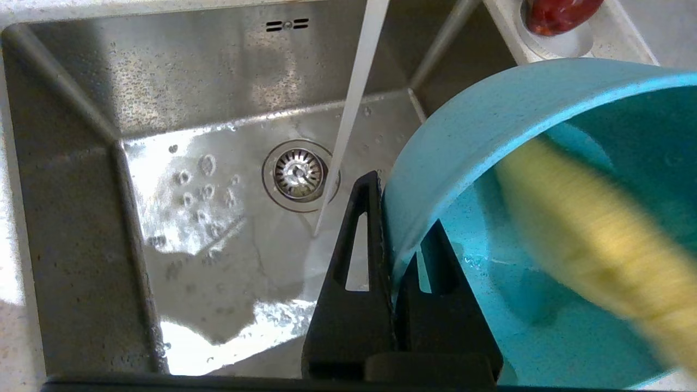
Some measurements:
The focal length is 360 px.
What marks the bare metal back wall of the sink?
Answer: The back wall of the sink is speckled with small water droplets.
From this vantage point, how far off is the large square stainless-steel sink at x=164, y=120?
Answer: The large square stainless-steel sink at x=164, y=120 sits about 18.5 in away.
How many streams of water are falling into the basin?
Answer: One
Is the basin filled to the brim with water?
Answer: No, the basin is not filled and its bottom is plainly visible.
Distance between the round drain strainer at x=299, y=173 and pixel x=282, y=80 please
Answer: Looks like 5.2 in.
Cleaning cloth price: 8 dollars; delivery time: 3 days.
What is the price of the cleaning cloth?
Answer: The cleaning cloth costs 8 dollars.
